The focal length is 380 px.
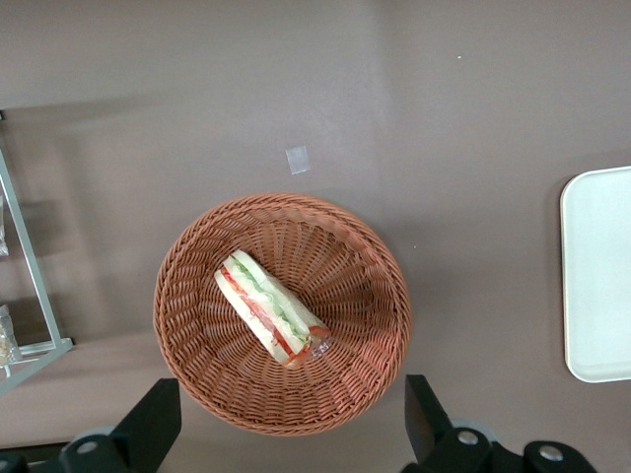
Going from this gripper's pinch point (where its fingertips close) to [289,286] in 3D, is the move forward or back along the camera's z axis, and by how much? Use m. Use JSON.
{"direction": "forward", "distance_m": 0.307}

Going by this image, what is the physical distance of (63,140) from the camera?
47.2 cm

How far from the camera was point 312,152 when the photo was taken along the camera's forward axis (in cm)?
46.0

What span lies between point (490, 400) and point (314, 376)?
235 mm

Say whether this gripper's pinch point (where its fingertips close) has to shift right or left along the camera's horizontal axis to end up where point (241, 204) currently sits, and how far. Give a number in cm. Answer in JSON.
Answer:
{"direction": "left", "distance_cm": 7.2}

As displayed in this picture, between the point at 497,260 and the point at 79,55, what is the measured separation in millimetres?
563

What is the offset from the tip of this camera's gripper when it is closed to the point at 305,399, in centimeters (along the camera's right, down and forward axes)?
(-0.5, 14.7, 32.1)

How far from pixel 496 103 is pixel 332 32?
0.21 m

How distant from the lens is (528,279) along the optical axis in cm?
47.0

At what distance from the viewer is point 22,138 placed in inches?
18.66

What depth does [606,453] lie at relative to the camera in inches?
19.83

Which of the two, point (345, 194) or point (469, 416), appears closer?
point (345, 194)

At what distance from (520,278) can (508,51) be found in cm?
26.6

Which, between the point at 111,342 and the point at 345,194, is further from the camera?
the point at 111,342

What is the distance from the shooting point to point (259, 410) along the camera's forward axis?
1.560 feet

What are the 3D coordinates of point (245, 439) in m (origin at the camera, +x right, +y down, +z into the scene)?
(-0.102, 0.273, 0.528)

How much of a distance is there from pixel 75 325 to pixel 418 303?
458mm

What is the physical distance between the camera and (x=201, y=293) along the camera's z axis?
482 millimetres

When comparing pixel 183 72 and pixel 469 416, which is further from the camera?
pixel 469 416

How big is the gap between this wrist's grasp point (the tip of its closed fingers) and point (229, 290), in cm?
28.0

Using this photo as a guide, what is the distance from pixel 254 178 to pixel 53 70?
0.27 metres

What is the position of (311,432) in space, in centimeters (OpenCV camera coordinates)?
(-0.9, 22.8, 45.8)

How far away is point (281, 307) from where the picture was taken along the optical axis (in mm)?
391

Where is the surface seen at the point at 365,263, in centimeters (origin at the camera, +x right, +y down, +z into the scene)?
(5.6, 2.5, 45.6)

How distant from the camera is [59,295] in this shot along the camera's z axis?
0.51 meters
